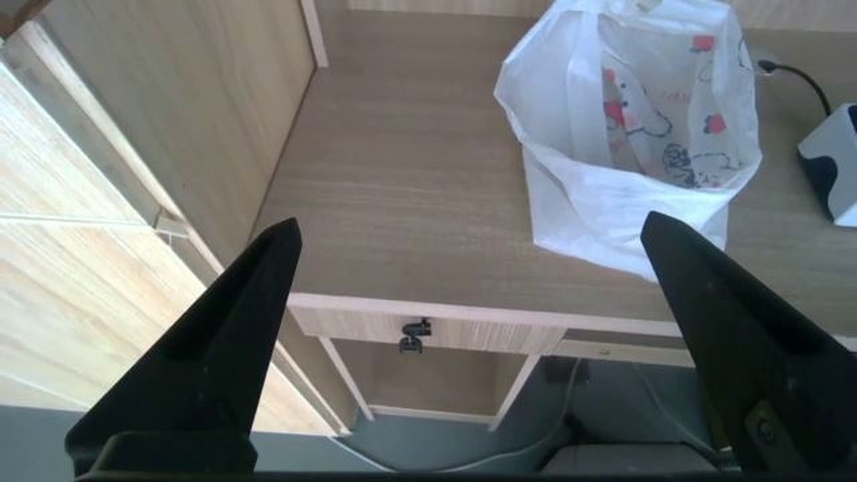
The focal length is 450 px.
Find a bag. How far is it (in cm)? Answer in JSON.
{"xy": [626, 89], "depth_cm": 50.9}
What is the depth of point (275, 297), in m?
0.115
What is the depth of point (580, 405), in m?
1.003
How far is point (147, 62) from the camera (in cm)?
26.9
